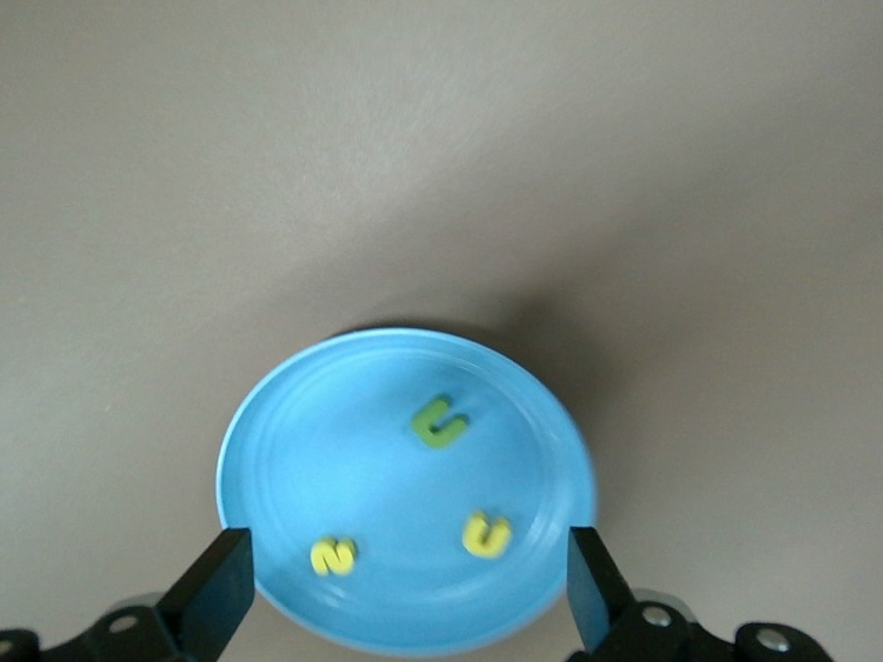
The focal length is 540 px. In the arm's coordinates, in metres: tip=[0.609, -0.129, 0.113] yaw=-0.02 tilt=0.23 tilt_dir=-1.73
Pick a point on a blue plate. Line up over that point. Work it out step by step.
Blue plate: at (362, 439)
Spot straight below the gripper: (432, 384)
Gap right in the picture ~ -0.039 m
Gap up in the picture ~ -0.032 m
Picture right, in the arm's axes = (cos(yaw), sin(yaw)) = (cos(-0.02), sin(-0.02)) = (1.000, -0.020)
Picture up, in the arm's axes = (-sin(yaw), cos(yaw)) = (0.020, 1.000)
Move = gap right * picture right + gap up * picture up = -0.039 * (1.000, -0.020) + (-0.032) * (0.020, 1.000) = (-0.040, -0.031) m
New position = tip + move = (0.609, -0.129) + (-0.040, -0.031) = (0.569, -0.160) m
Length of the move = sqrt((-0.040)**2 + (-0.031)**2) = 0.051 m
Lined up already (within 0.02 m)? 0.051 >= 0.02, so no
